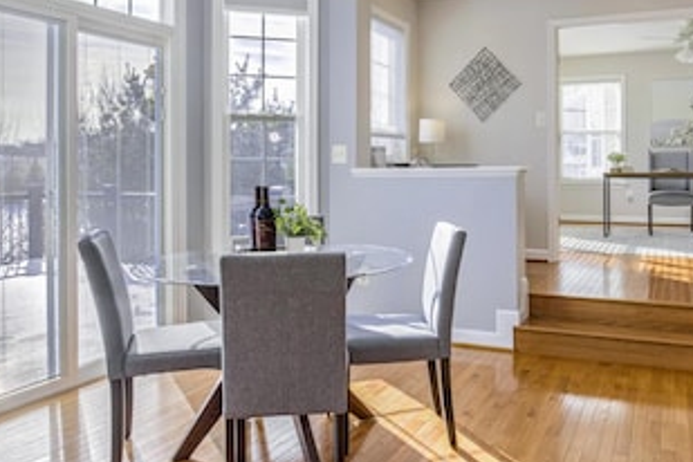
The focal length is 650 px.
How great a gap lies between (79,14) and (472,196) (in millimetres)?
2437

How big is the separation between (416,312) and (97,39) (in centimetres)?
249

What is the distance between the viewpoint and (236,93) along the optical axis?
427 cm

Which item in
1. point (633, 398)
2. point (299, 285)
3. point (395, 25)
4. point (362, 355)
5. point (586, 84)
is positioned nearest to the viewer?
point (299, 285)

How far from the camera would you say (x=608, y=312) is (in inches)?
156

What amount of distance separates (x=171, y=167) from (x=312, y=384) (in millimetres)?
2291

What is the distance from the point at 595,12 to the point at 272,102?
3.01m

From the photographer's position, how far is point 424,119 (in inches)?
239

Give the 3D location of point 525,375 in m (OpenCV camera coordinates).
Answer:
(1.00, 0.78, 3.58)

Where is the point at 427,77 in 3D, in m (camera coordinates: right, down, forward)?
(0.80, -1.50, 6.13)

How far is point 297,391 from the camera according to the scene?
7.05 ft

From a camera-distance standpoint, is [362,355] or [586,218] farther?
[586,218]

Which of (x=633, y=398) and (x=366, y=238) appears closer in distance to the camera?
(x=633, y=398)

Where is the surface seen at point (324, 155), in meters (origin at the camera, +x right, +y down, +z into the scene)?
(-0.14, -0.53, 4.45)

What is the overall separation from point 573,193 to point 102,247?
7.38m

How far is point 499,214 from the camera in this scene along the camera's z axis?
13.0 ft

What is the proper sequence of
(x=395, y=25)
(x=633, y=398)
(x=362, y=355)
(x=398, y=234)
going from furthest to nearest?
(x=395, y=25) > (x=398, y=234) > (x=633, y=398) > (x=362, y=355)

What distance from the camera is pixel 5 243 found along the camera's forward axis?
126 inches

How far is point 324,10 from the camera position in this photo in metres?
4.35

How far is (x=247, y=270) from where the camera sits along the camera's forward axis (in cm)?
205

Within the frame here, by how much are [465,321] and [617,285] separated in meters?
1.14

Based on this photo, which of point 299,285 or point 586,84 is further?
point 586,84

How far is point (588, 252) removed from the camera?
19.6ft
